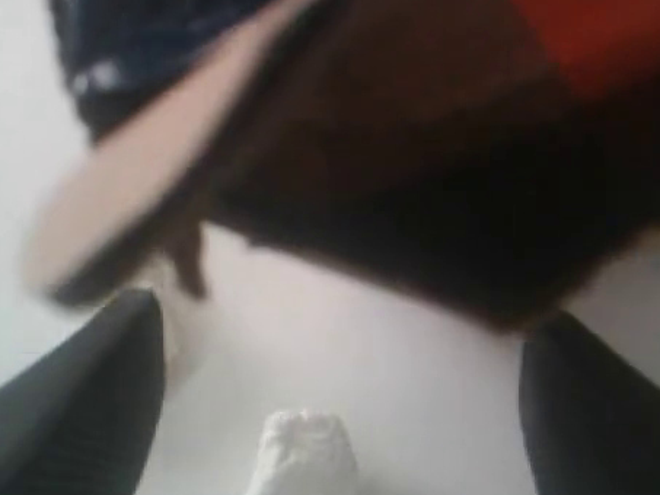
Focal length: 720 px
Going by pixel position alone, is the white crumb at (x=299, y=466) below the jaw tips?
yes
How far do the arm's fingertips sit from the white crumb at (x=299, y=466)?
0.041 m
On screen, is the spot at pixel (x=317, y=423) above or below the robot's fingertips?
below
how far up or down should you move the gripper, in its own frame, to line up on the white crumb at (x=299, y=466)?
0.038 m down
